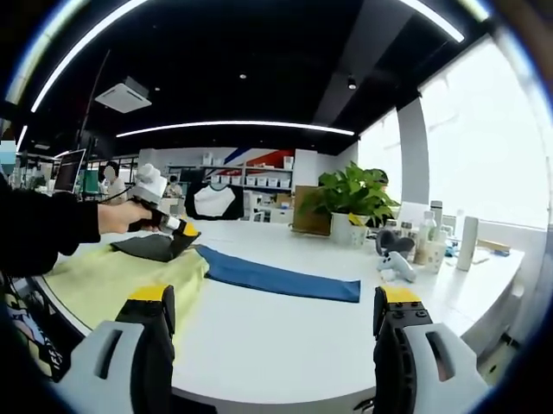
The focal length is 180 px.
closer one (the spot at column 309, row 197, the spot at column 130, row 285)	the spot at column 130, row 285
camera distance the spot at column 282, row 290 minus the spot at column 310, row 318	8.3 cm
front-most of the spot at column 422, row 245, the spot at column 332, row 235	the spot at column 422, row 245
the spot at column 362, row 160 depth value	383.6 cm
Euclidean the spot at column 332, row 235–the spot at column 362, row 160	372.2 cm
